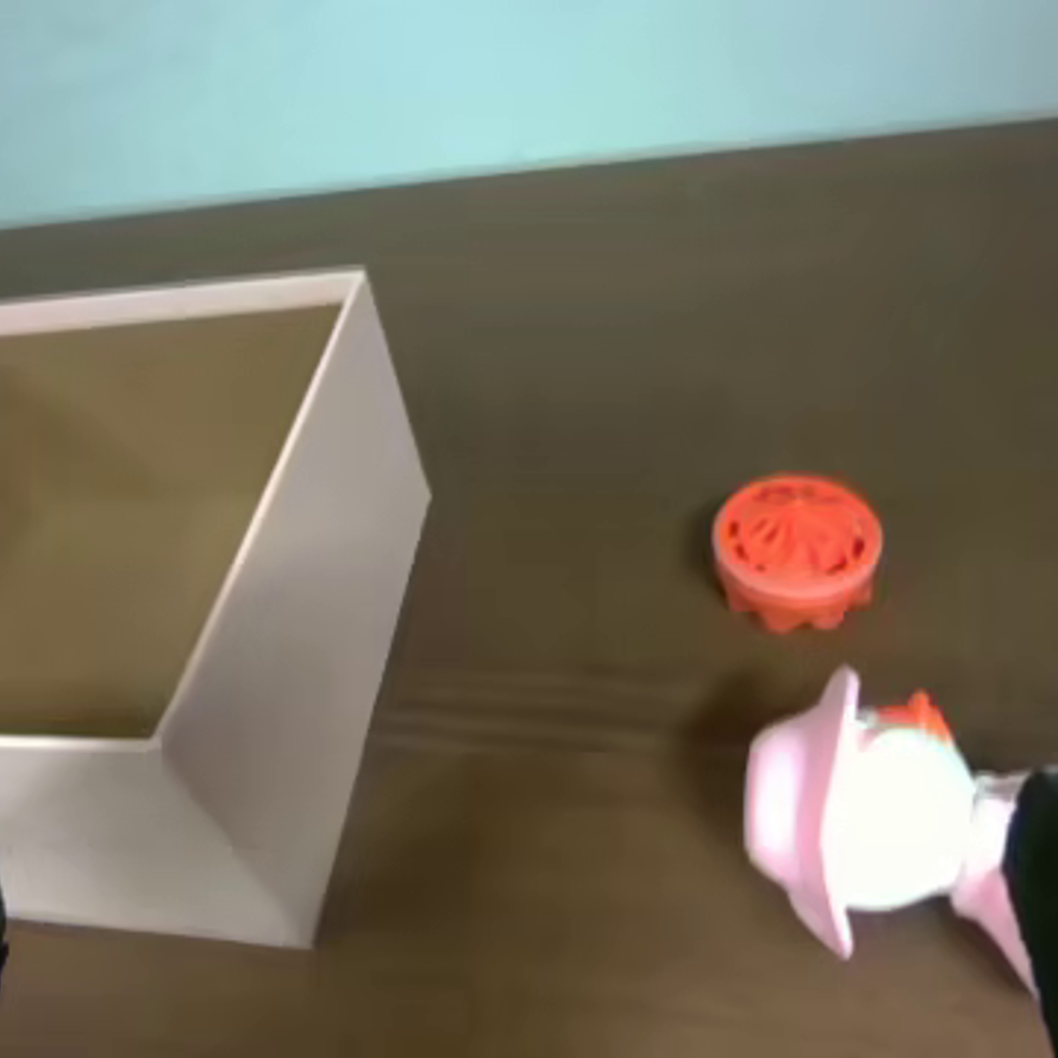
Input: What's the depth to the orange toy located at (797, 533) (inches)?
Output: 12.0 inches
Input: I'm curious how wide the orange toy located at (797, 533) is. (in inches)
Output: 2.0 inches
